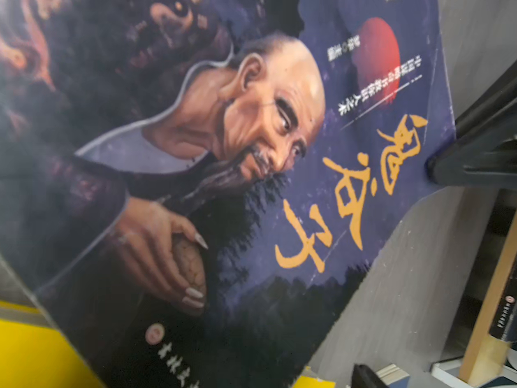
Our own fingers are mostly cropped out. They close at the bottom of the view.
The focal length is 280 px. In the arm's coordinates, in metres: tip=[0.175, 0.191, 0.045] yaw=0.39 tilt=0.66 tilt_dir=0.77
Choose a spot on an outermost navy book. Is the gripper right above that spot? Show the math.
Outermost navy book: pixel (180, 134)
Where the gripper would land: (247, 378)
Gap right in the picture ≈ -0.015 m
Gap up in the picture ≈ 0.075 m
Picture right, in the arm's axes = (cos(yaw), sin(yaw)) = (cos(0.39), sin(0.39)) = (0.925, 0.380)
Picture up, in the arm's axes = (-sin(yaw), cos(yaw)) = (-0.380, 0.925)
Move = gap right × picture right + gap up × picture up = -0.015 × (0.925, 0.380) + 0.075 × (-0.380, 0.925) = (-0.042, 0.064) m
New position = tip + move = (0.175, 0.191) + (-0.042, 0.064) = (0.133, 0.255) m
Distance to move = √((-0.042)² + 0.064²) = 0.077 m
Lined up (within 0.02 m)? 0.077 ≥ 0.02, so no
